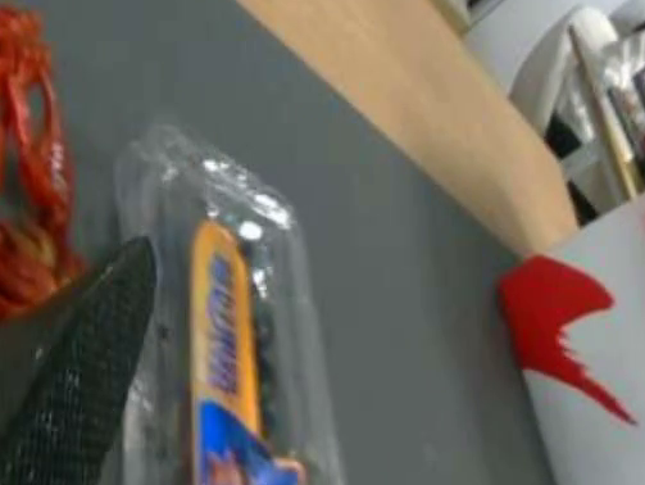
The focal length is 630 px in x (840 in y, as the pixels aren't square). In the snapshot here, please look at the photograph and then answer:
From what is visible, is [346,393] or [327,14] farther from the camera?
[327,14]

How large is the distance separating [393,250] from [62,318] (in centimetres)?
37.1

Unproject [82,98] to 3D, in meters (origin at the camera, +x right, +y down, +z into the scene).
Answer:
(-0.109, -0.050, 0.289)

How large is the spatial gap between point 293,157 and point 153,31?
0.348ft

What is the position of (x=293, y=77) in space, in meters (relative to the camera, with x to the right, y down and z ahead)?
(-0.020, -0.087, 0.438)

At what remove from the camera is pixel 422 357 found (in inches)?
17.34

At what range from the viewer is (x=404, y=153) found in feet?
1.760

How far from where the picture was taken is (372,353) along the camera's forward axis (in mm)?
394

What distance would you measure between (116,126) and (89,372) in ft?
0.698

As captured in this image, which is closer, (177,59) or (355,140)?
(177,59)

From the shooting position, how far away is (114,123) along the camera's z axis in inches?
11.76

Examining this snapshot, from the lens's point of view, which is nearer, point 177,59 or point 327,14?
point 177,59

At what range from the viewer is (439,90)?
66.3 centimetres

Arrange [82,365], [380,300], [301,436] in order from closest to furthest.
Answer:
[82,365]
[301,436]
[380,300]

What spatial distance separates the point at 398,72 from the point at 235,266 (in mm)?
331

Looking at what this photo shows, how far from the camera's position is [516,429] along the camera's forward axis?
0.513 m

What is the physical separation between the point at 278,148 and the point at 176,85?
0.077 meters

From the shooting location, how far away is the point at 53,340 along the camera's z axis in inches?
3.87

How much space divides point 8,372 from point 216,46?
309 millimetres

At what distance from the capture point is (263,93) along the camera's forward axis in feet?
1.324

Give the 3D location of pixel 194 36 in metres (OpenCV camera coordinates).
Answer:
(-0.075, -0.091, 0.369)

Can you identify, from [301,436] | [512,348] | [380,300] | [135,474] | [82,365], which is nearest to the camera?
[82,365]

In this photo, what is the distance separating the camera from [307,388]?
1.099 feet
